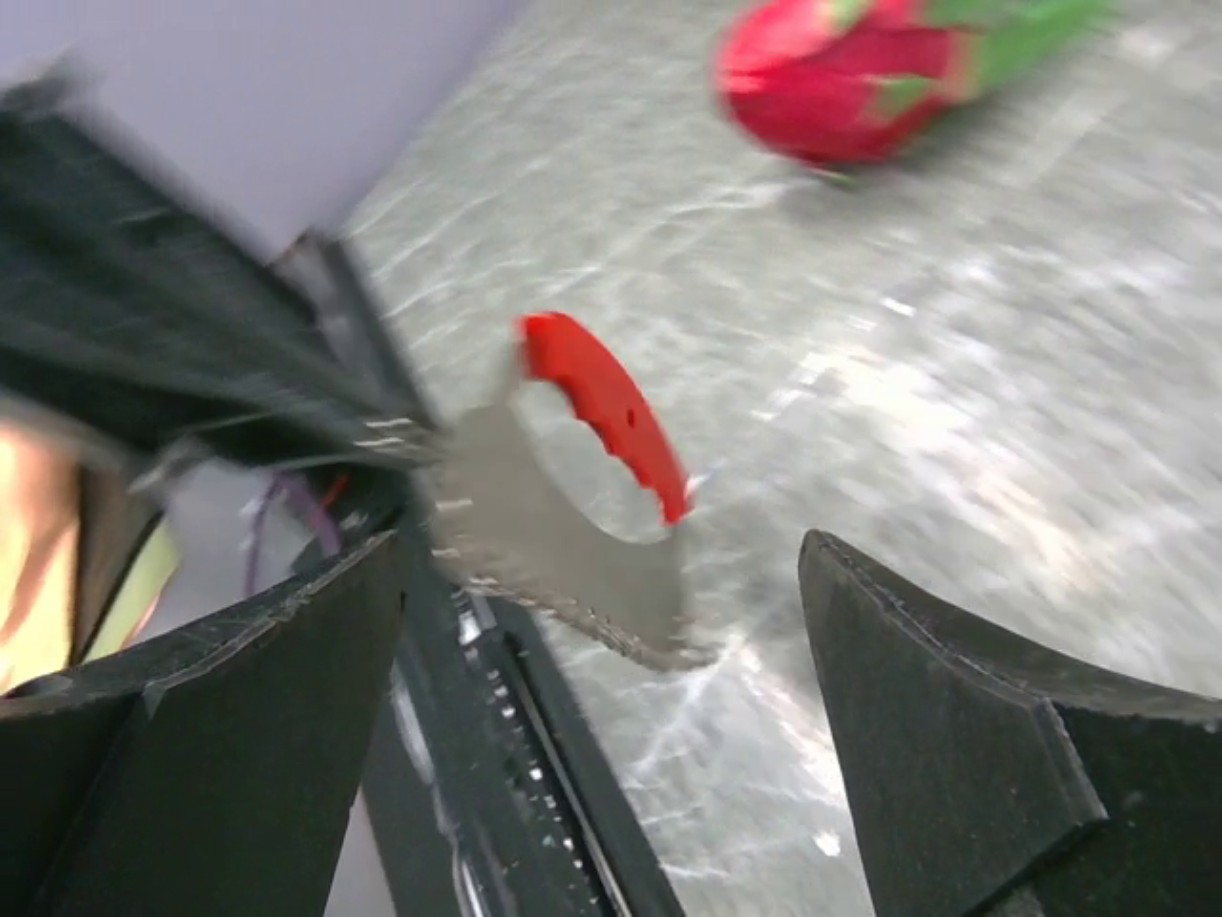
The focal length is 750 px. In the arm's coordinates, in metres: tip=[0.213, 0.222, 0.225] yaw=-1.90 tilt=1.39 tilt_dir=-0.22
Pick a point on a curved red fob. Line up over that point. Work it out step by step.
Curved red fob: at (562, 354)
Where the gripper would land: (896, 702)
Offset right in the picture: about -0.035 m
Offset up in the picture: about 0.079 m
Picture right, in the arm's axes = (cos(yaw), sin(yaw)) = (cos(-1.90), sin(-1.90)) = (-0.323, -0.946)
Picture up, in the arm's axes = (-sin(yaw), cos(yaw)) = (0.946, -0.323)
Move = offset right * picture right + offset up * picture up = -0.035 * (-0.323, -0.946) + 0.079 * (0.946, -0.323) = (0.086, 0.008) m
New position = tip + move = (0.213, 0.222) + (0.086, 0.008) = (0.299, 0.230) m
Length of the move = sqrt(0.086^2 + 0.008^2) = 0.086 m
Lined up to begin with (within 0.02 m)? 0.086 >= 0.02, so no
